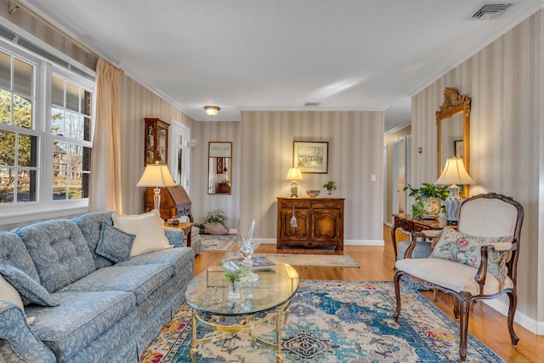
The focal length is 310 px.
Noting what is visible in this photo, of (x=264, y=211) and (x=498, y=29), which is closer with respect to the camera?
(x=498, y=29)

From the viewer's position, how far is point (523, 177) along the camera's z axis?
2479mm

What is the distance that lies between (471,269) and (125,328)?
92.7 inches

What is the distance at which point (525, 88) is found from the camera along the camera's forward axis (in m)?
2.47

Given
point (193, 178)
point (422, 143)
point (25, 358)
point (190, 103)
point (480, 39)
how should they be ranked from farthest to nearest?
point (193, 178) → point (190, 103) → point (422, 143) → point (480, 39) → point (25, 358)

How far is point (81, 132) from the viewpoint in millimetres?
3184

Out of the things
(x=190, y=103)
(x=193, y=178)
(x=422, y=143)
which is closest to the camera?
(x=422, y=143)

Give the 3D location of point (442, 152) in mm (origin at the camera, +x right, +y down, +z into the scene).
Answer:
(2101, -356, 3768)

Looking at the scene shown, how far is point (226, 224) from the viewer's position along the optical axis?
6812 millimetres

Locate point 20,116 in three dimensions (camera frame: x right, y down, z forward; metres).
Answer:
(-2.03, -0.52, 2.47)

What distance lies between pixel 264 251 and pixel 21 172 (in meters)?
3.37

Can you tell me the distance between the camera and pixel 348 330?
2309 mm

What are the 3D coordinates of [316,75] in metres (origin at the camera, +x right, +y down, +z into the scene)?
(0.58, -1.38, 3.97)

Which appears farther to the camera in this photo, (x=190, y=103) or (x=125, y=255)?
(x=190, y=103)

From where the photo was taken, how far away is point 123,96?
12.5 feet

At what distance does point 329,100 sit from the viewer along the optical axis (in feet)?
16.9

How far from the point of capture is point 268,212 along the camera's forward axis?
563cm

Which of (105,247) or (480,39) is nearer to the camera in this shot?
(105,247)

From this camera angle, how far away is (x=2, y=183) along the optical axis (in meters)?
2.34

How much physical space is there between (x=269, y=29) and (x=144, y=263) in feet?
7.61

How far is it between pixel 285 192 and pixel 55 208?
3.60 metres

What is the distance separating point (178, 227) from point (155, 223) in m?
0.65

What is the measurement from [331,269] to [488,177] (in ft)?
6.72
